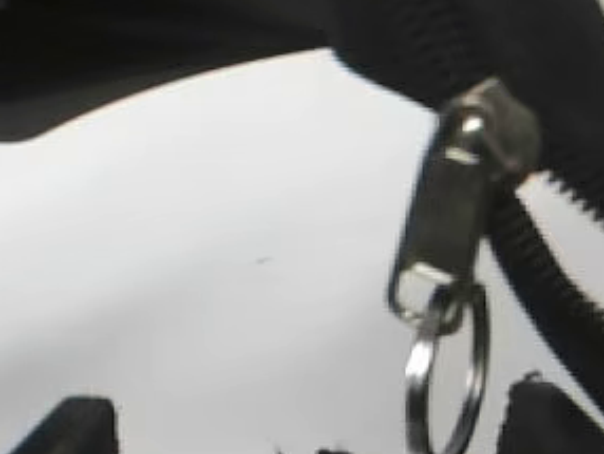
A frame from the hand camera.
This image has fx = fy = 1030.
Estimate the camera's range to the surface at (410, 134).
388 mm
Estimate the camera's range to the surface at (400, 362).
331 mm
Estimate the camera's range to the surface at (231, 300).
369 mm
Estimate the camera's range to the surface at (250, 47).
153 mm
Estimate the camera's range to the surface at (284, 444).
327 mm
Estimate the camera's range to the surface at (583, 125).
119 mm
